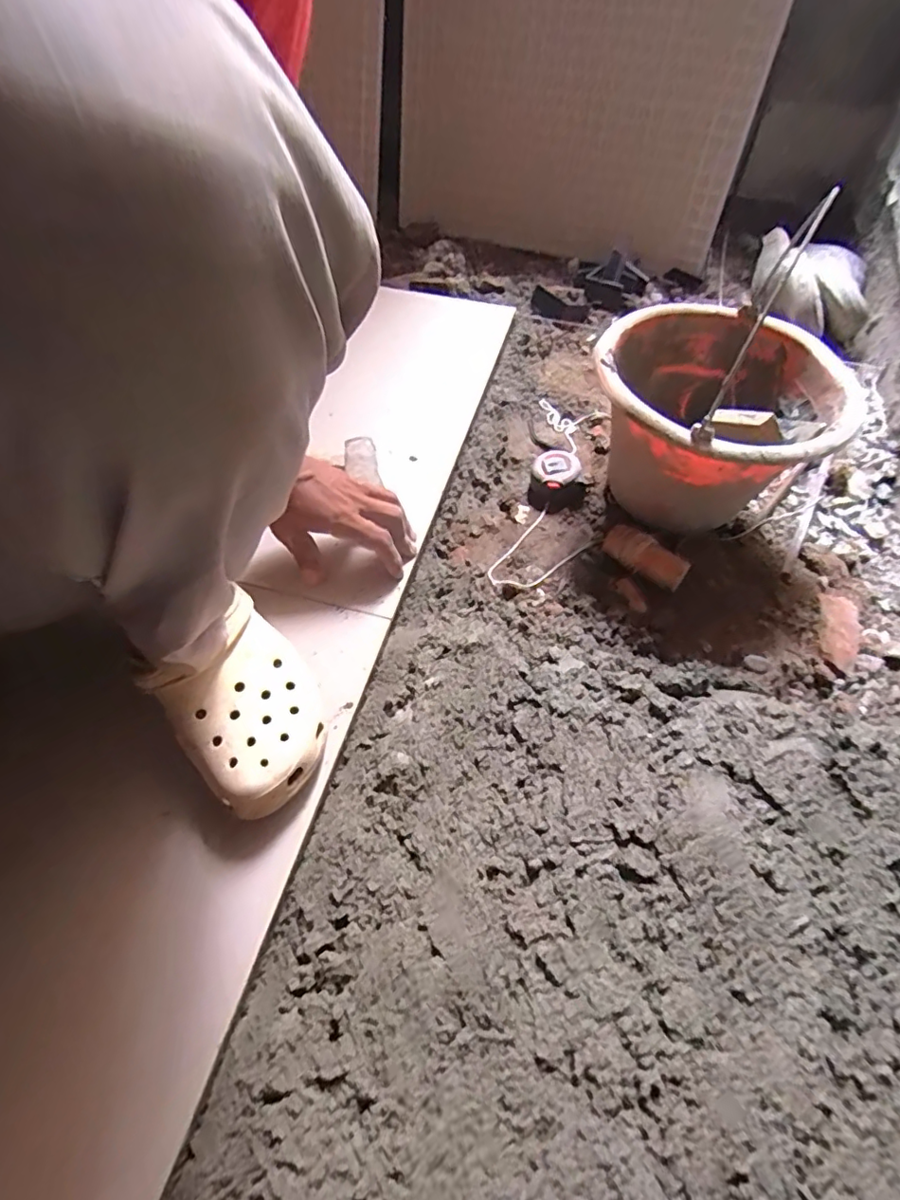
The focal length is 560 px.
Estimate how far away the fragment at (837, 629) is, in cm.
57.6
